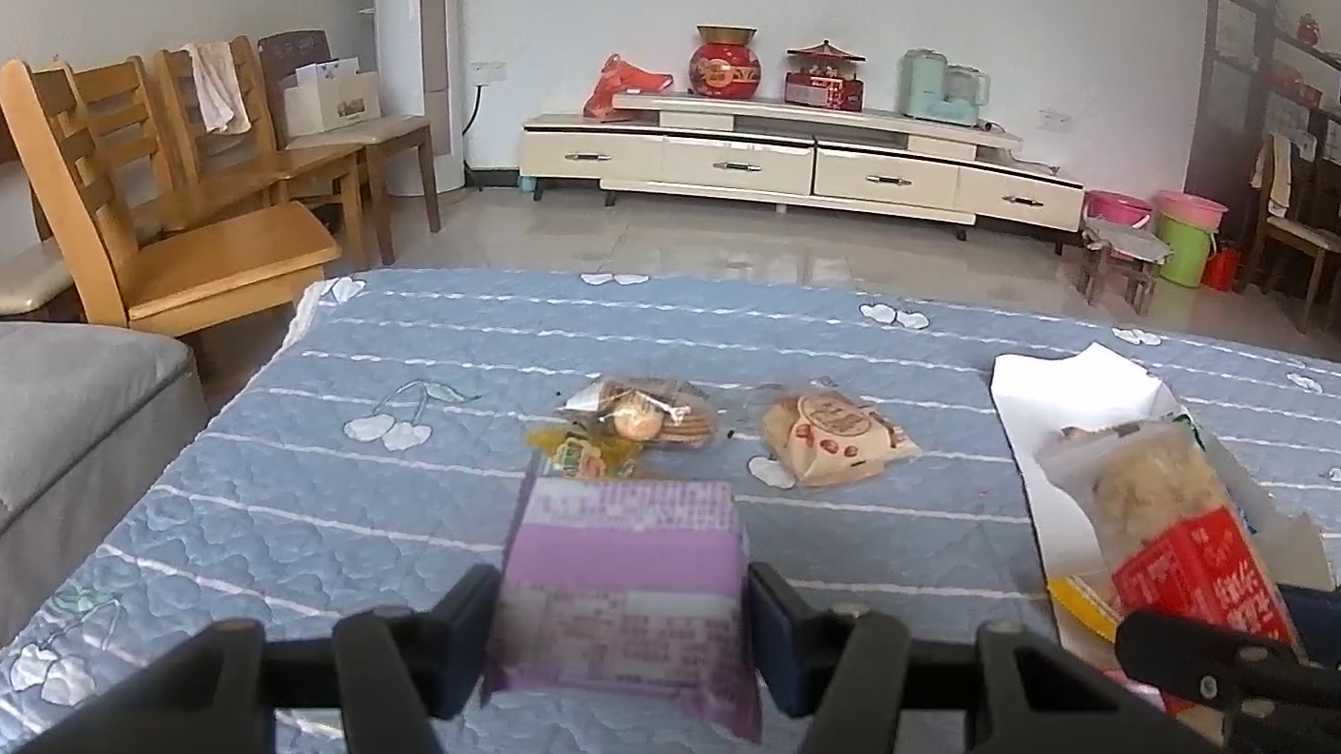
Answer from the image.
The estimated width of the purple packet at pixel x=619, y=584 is 4 centimeters.
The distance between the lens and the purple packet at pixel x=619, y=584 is 13 centimeters.
